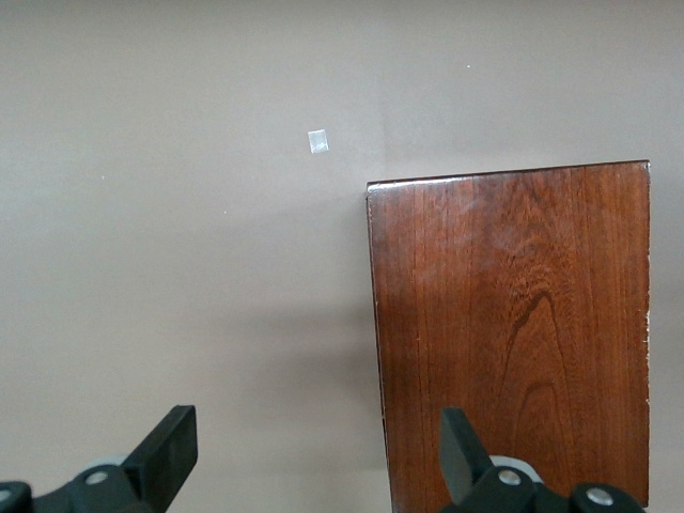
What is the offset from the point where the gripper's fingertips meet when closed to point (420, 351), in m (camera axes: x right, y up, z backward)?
(0.082, -0.023, -0.230)

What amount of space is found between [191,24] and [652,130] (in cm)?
65.0

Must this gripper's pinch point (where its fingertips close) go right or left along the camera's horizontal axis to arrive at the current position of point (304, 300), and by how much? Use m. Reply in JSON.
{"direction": "left", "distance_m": 0.050}

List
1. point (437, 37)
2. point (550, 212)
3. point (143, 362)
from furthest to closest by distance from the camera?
point (143, 362) → point (437, 37) → point (550, 212)

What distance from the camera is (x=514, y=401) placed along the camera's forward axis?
1.307 ft

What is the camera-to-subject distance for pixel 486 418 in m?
0.401

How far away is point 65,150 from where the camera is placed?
1.923 ft

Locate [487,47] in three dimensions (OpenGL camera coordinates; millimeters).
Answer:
(193, 290, -557)

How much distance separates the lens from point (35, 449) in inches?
25.25

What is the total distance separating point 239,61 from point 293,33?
0.082 m

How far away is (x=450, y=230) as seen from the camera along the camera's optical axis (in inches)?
14.96

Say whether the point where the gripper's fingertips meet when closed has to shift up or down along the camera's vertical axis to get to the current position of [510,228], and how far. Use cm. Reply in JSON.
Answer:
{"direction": "up", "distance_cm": 9.2}

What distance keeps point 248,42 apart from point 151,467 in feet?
1.894

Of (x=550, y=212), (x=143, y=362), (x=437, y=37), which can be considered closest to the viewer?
(x=550, y=212)

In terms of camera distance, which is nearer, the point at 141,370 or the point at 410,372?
the point at 410,372

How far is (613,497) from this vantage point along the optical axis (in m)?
0.093

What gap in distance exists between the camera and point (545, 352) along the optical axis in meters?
0.392

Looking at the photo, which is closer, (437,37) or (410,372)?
(410,372)

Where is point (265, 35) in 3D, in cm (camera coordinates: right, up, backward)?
(-10.9, 30.8, -56.2)

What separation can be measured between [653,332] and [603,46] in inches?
16.17

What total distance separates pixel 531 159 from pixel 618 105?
5.37 inches

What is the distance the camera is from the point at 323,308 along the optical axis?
23.82 inches

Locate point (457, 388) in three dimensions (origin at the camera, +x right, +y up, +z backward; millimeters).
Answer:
(109, -123, -398)

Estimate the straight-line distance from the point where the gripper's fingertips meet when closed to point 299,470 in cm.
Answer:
54.2

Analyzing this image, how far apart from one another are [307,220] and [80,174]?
1.092 ft

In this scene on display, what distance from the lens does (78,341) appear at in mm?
619

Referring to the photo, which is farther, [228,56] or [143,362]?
[143,362]
